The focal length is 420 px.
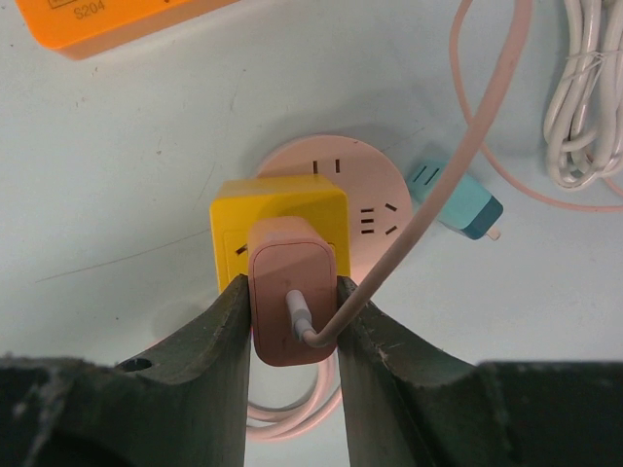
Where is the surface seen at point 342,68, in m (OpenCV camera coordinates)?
(0.018, -0.099, 0.251)

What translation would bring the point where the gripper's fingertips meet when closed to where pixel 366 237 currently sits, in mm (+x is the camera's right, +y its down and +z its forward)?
(38, -15, 98)

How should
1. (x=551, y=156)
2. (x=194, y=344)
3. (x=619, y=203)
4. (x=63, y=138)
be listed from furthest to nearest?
(x=619, y=203), (x=551, y=156), (x=63, y=138), (x=194, y=344)

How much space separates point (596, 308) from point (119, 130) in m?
0.357

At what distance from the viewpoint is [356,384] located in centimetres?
10.2

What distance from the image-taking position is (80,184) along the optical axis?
24.4cm

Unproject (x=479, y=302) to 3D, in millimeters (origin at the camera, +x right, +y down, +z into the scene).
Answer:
(120, 49, 304)

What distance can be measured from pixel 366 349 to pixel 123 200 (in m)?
0.210

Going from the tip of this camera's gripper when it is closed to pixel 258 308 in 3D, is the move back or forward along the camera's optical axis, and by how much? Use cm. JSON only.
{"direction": "back", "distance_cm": 2.2}

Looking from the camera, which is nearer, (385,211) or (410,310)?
(385,211)

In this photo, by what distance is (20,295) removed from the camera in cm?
25.4

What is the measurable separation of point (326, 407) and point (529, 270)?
175mm

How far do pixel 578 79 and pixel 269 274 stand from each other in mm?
239

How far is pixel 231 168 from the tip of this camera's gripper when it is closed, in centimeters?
12.8

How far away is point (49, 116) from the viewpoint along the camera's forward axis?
0.761 ft

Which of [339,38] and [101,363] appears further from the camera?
[101,363]

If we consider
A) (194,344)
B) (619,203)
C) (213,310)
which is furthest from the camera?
(619,203)

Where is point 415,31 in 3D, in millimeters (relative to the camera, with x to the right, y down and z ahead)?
(62, -121, 253)

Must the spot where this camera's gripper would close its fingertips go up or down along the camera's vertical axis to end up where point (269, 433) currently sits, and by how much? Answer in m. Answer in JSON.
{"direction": "down", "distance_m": 0.126}

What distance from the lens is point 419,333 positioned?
0.994 ft

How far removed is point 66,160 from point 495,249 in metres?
0.283

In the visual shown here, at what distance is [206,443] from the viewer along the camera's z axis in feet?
0.236

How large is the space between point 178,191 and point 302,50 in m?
0.112

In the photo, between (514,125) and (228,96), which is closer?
(228,96)

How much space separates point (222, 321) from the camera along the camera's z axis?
9.8 cm

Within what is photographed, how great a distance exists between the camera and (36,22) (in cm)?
19.4

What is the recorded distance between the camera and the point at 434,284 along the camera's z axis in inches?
11.62
